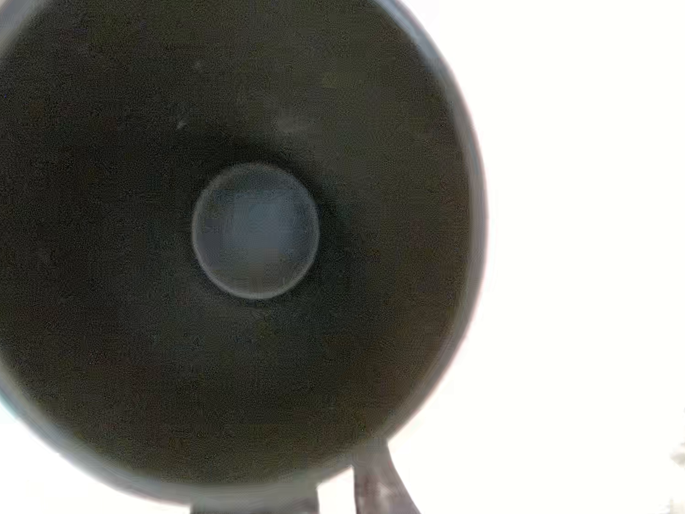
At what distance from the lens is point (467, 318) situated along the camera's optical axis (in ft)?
0.19

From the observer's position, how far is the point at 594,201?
0.585 ft

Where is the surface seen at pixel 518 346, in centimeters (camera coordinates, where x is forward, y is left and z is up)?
(16.9, -8.9, -4.3)

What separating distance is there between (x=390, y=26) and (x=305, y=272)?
3.96 inches

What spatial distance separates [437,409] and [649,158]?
0.555ft

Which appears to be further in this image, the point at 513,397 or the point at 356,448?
the point at 513,397

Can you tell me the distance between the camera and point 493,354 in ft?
0.55

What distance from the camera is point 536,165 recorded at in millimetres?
173

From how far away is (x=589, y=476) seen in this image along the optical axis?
0.17 metres

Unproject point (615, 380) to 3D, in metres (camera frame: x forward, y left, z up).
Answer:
(0.177, -0.140, -0.060)

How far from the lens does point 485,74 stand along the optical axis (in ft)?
0.56

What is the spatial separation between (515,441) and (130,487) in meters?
0.18

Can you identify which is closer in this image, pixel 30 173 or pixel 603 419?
pixel 30 173

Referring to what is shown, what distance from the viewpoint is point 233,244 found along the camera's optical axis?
5.39 inches

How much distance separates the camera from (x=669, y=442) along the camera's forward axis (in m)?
0.18

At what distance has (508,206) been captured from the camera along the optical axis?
0.17 meters

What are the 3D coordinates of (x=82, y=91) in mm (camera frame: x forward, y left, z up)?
(56, 53, 31)

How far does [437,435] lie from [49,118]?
18.5 centimetres

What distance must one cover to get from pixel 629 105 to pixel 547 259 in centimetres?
9.1

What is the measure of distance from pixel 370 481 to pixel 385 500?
1.1 cm

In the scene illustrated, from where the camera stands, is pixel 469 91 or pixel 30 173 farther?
pixel 469 91
